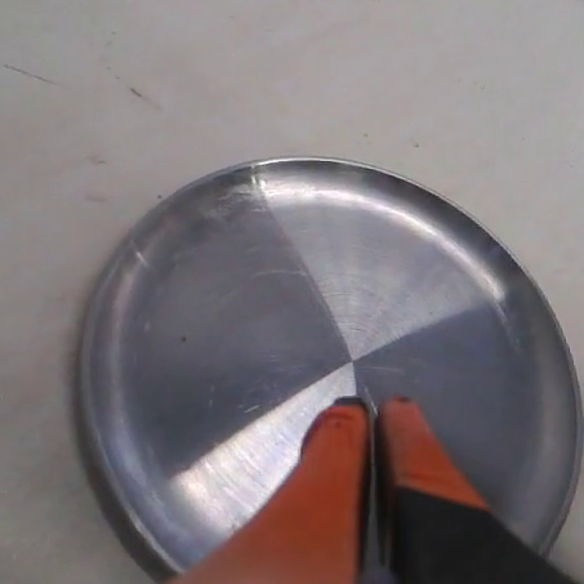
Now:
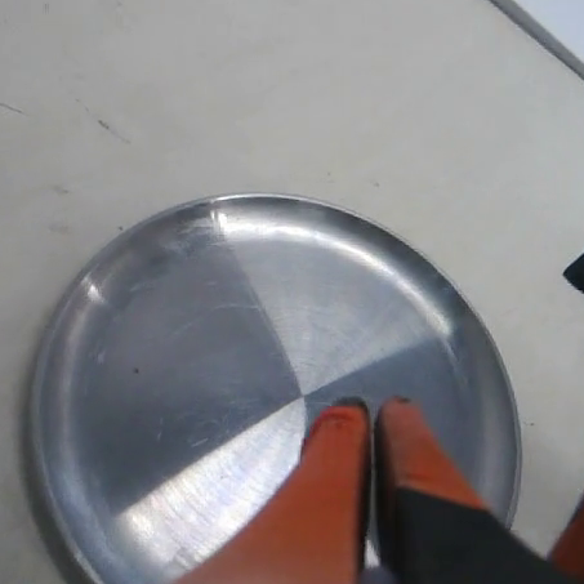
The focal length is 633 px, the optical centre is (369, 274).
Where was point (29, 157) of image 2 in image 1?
[65, 128]
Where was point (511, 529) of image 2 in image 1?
[574, 492]
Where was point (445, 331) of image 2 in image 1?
[495, 293]
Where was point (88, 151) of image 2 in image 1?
[123, 120]
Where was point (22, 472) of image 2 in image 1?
[76, 442]
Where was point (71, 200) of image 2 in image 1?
[109, 170]
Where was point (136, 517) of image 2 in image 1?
[191, 484]
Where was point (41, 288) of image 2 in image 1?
[85, 258]
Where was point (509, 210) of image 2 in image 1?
[557, 167]
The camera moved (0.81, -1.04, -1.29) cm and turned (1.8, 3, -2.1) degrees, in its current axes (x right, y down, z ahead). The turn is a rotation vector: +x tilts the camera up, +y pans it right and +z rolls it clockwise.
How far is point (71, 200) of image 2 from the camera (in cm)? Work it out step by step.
Same point in image 1: (109, 170)
Lens distortion: small
Without the rotation = (109, 170) rotated by (-1.8, -3, 2.1) degrees = (75, 178)
Parallax in y = 178 - 200 = -22 px
Pixels from centre = 178 - 274 = -96 px
Depth = (focal length · move down - pixels from centre · move ahead) / parallax = (633 · (-1.04) - (-96) · (-1.29)) / (-22) = (-658.32 - 123.84) / (-22) = -782.16 / (-22) = 35.6 cm
